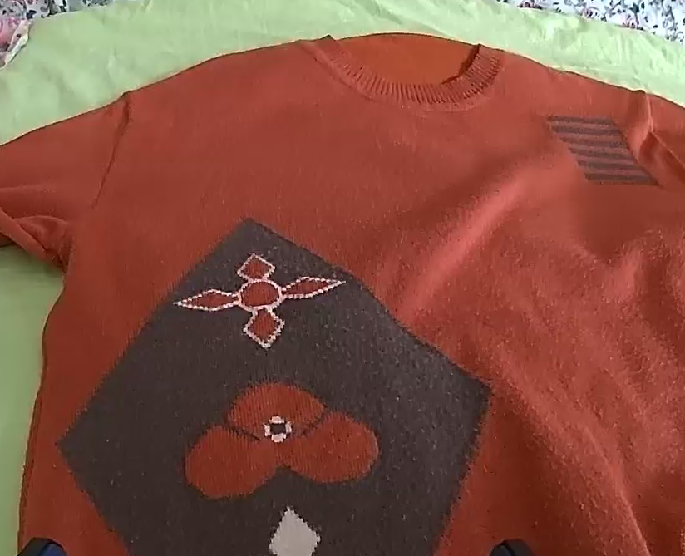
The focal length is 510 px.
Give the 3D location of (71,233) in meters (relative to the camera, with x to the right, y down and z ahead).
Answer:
(-0.147, -0.030, 0.257)

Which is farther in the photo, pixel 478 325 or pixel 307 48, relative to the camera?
pixel 307 48

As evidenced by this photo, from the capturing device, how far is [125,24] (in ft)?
1.668

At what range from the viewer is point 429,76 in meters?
0.433

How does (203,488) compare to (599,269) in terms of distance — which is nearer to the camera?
(203,488)

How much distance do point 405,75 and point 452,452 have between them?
34.1 centimetres

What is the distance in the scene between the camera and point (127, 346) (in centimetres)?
21.5

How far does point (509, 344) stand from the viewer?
0.240 metres

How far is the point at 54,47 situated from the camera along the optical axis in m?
0.486

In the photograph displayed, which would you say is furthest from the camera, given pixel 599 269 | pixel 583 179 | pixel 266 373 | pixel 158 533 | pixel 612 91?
pixel 612 91

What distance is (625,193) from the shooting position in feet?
1.162

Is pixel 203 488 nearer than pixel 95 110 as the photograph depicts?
Yes

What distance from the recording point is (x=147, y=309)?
23.0cm

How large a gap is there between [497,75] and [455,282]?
0.886 feet

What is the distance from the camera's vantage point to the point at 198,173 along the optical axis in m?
0.315

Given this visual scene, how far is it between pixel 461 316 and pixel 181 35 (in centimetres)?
45.6

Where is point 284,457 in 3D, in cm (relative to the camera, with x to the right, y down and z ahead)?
(-2.1, 6.7, 18.4)

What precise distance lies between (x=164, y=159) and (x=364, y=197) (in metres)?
0.134

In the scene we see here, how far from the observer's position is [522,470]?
190 millimetres

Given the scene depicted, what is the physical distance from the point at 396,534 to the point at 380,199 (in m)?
0.195

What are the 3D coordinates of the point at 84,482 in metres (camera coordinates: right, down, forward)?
(-0.100, 0.076, 0.171)

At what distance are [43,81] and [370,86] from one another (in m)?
0.327

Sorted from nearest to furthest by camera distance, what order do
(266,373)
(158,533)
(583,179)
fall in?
(158,533) < (266,373) < (583,179)
